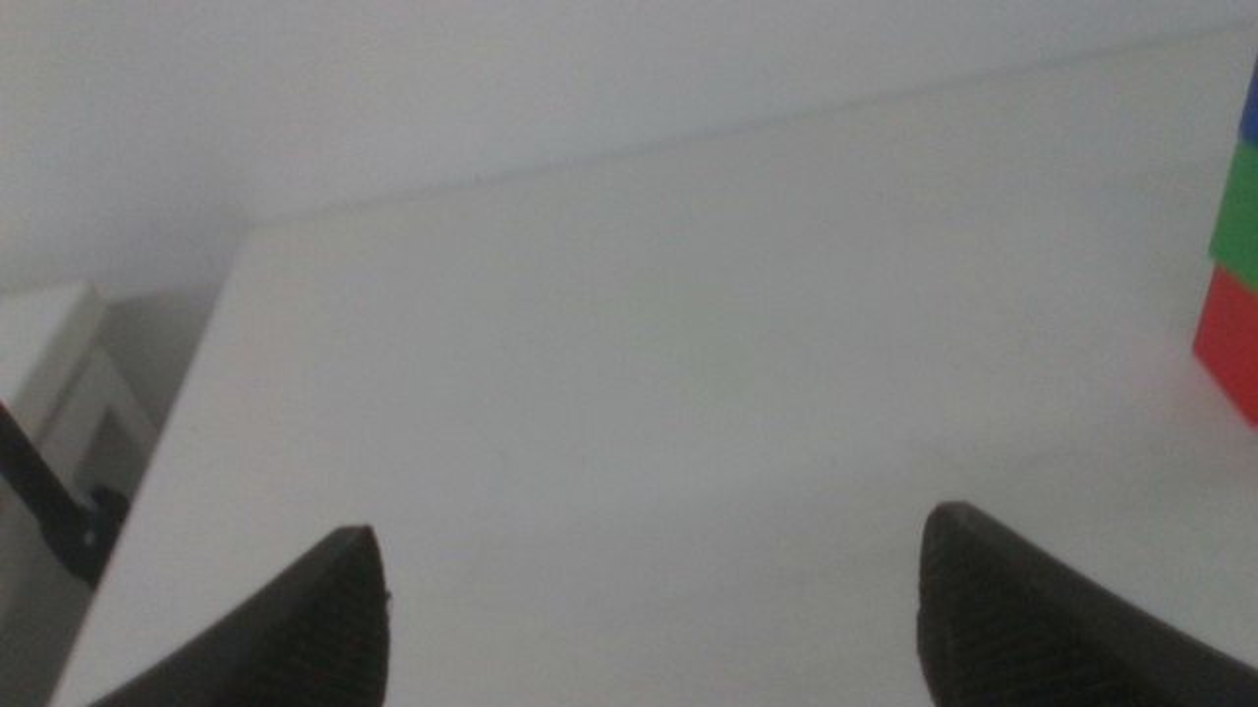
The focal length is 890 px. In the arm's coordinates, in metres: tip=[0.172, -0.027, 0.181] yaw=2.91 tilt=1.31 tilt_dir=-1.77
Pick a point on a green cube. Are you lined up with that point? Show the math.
Green cube: pixel (1233, 246)
Spot straight below the gripper: below the image
Gap right in the image ≈ 0.210 m
Gap up in the image ≈ 0.209 m
Image right, in the arm's axes = (cos(yaw), sin(yaw)) = (cos(2.91), sin(2.91)) = (-0.973, 0.230)
Image up, in the arm's axes = (-sin(yaw), cos(yaw)) = (-0.230, -0.973)
Move = gap right * image right + gap up * image up = 0.210 * (-0.973, 0.230) + 0.209 * (-0.230, -0.973) = (-0.252, -0.155) m
Goal = tip + move = (0.172, -0.027) + (-0.252, -0.155) = (-0.080, -0.182) m
Distance to move = sqrt((-0.252)^2 + (-0.155)^2) = 0.296 m
Lined up (within 0.02 m)? 0.296 >= 0.02, so no
